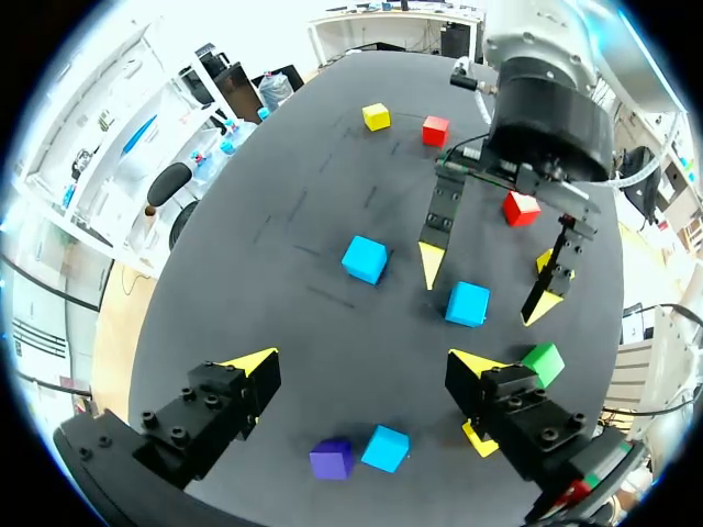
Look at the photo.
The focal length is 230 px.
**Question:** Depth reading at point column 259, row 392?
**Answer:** Approximately 8cm

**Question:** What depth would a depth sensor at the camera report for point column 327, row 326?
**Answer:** Approximately 22cm

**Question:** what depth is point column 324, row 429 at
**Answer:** Approximately 18cm

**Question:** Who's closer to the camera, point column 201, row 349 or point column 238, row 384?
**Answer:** Point column 238, row 384

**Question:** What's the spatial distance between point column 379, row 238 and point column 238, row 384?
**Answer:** Approximately 20cm

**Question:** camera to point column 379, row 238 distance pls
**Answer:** Approximately 24cm

